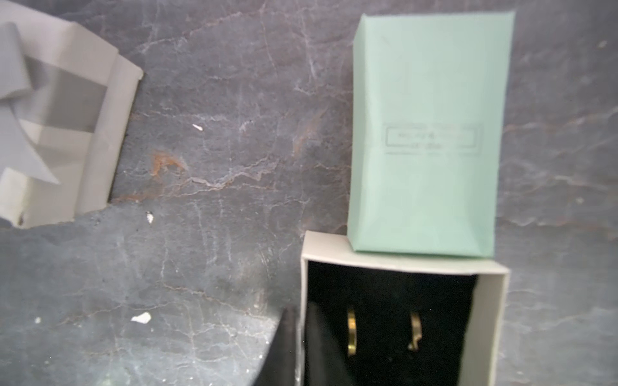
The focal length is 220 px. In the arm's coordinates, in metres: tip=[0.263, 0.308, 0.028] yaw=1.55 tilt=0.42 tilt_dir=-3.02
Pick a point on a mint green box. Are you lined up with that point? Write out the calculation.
Mint green box: pixel (432, 62)
Where the gripper would land: (306, 293)
Offset right in the image ≈ 0.046 m
Offset up in the image ≈ 0.094 m
Image right, in the arm's axes = (cos(yaw), sin(yaw)) = (cos(1.55), sin(1.55)) = (0.021, 1.000)
Image up, in the arm's axes = (-sin(yaw), cos(yaw)) = (-1.000, 0.021)
Move = offset right × image right + offset up × image up = 0.046 × (0.021, 1.000) + 0.094 × (-1.000, 0.021) = (-0.093, 0.048) m
Goal = tip + move = (0.263, 0.308) + (-0.093, 0.048) = (0.170, 0.356) m
Distance to move = √((-0.093)² + 0.048²) = 0.105 m
Lined up (within 0.02 m)? 0.105 ≥ 0.02, so no
